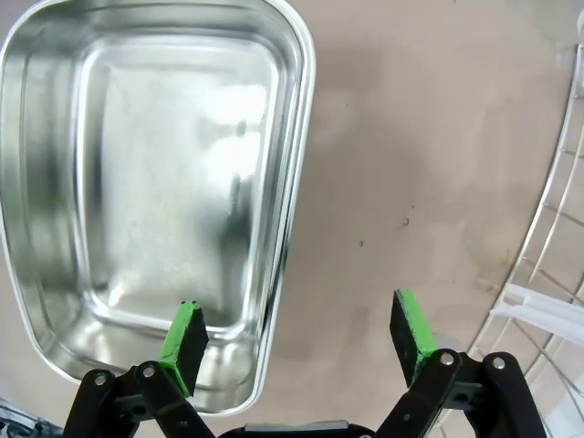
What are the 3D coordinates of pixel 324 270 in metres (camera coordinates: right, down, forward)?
(0.017, 0.024, 0.180)

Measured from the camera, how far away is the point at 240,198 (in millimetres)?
162

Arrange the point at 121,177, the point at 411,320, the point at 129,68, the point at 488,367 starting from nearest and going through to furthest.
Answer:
the point at 488,367 < the point at 411,320 < the point at 129,68 < the point at 121,177

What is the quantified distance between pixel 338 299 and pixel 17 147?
7.33 inches

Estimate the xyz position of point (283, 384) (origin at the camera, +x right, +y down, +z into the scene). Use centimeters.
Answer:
(-0.6, 10.9, 21.3)

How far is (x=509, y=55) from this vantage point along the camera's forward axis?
0.14 m

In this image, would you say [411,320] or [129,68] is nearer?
[411,320]

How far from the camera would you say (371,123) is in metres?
0.15

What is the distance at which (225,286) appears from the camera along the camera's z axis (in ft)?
0.59

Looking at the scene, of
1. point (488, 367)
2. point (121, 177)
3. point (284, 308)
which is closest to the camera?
point (488, 367)

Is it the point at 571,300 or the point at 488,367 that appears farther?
the point at 571,300

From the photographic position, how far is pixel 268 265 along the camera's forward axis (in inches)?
6.72

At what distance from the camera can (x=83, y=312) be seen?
0.18m

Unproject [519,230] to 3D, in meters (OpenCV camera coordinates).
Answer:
(0.142, 0.002, 0.175)

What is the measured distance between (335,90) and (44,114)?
14.2cm

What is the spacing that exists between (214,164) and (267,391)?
159 millimetres

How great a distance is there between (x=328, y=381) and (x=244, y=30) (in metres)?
0.22

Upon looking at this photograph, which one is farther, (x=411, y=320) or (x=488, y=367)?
(x=411, y=320)

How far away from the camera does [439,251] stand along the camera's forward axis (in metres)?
0.18

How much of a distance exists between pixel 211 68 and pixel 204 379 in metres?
0.16

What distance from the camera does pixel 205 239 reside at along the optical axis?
0.17m

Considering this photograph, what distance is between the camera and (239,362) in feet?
0.59

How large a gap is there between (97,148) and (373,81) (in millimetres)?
143
